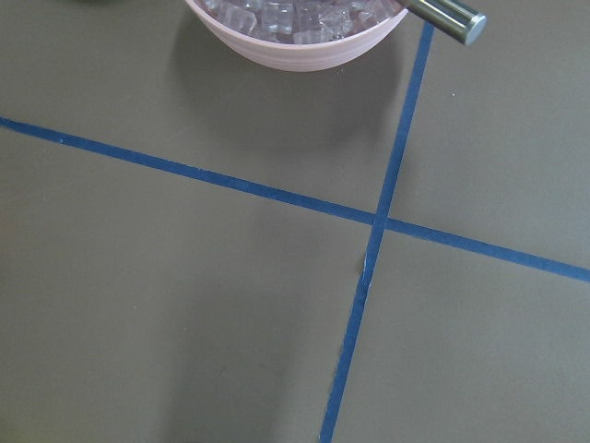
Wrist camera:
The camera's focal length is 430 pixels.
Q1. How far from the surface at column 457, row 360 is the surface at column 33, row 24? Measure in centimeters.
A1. 48.0

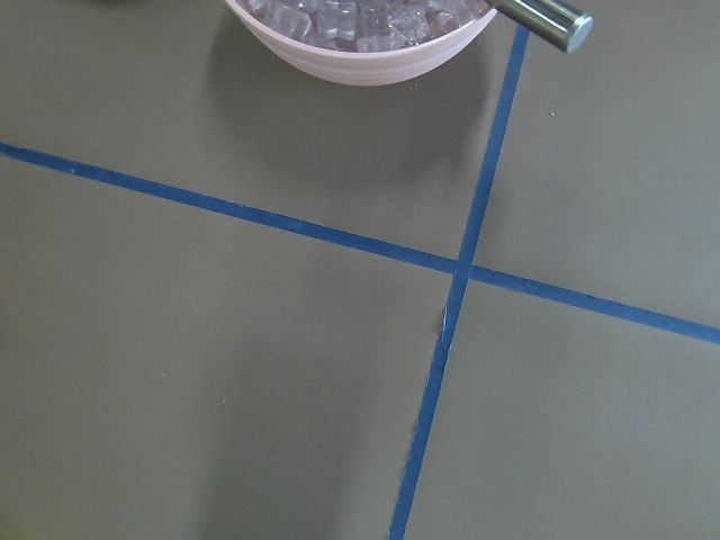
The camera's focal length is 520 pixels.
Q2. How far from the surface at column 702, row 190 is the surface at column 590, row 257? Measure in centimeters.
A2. 9.3

